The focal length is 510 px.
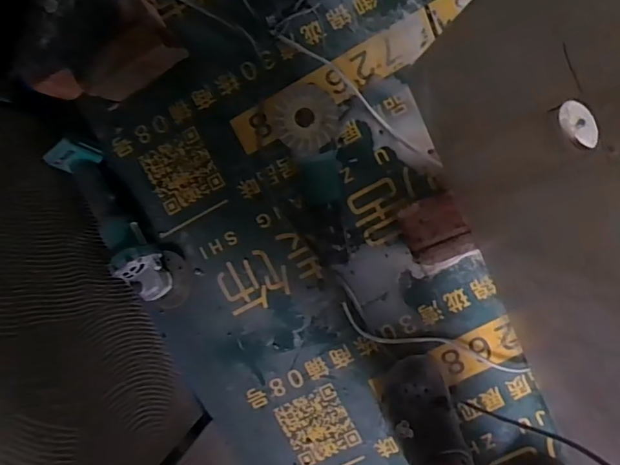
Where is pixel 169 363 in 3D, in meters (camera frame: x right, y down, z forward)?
(-0.248, 0.232, 0.908)

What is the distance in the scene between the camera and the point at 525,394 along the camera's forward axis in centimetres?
82.7

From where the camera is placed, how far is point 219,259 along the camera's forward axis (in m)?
0.88

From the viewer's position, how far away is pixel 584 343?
0.61 meters

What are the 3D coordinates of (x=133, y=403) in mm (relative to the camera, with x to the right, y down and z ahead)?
(-250, 243, 727)

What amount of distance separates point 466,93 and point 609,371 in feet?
1.55

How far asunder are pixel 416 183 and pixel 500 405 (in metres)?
0.39

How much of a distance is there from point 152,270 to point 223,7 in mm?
441

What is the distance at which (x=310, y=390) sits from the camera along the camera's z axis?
33.94 inches

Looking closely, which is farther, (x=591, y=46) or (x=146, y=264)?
(x=146, y=264)

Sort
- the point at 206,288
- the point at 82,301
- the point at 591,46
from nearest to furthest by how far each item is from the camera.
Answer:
1. the point at 591,46
2. the point at 82,301
3. the point at 206,288

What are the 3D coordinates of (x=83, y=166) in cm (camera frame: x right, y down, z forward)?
(-38.4, -11.2, 87.1)

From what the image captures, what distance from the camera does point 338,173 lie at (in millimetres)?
824

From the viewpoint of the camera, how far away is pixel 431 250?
34.94 inches

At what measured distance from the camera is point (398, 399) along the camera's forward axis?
0.81 metres

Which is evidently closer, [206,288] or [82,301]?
[82,301]

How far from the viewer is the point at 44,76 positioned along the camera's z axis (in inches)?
32.22

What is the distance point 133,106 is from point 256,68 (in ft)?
0.73

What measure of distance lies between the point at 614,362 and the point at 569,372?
0.451 feet

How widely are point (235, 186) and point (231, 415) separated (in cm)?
38.9

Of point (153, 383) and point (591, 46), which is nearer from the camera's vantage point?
point (591, 46)

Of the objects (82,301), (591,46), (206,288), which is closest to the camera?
(591,46)

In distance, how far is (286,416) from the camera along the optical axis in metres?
0.87
